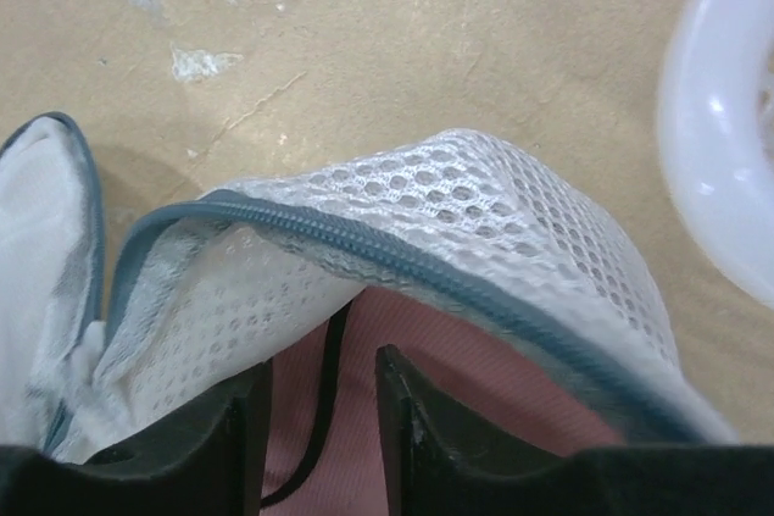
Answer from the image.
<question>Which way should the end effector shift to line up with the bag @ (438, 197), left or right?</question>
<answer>right</answer>
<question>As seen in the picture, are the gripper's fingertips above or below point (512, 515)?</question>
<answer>above</answer>
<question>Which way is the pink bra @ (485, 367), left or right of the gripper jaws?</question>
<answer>right</answer>
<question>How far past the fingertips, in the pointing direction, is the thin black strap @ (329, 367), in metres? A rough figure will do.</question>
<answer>around 0.01 metres</answer>
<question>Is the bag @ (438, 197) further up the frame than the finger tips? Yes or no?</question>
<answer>yes</answer>
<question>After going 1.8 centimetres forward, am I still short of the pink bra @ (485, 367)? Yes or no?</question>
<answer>no</answer>
